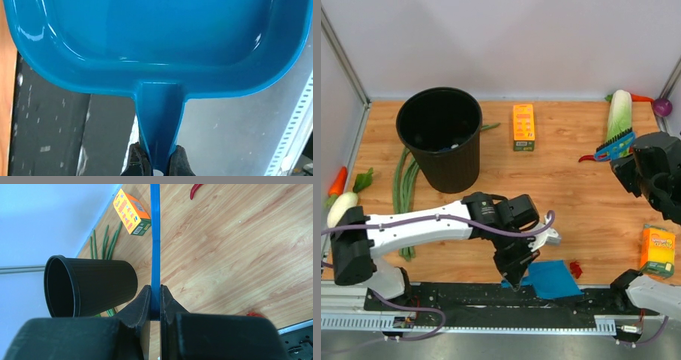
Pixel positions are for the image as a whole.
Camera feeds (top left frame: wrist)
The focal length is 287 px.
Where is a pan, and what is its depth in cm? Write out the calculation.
Pixel: (156, 16)
Edges: (28, 64), (293, 64)
Apparent span = 293 - 28 = 265 px
Actual span ~ 10.6 cm
Distance = focal length * actual span / apparent span = 287 * 10.6 / 265 = 11.5 cm
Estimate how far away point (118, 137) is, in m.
0.306
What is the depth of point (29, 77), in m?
0.230
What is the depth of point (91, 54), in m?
0.129
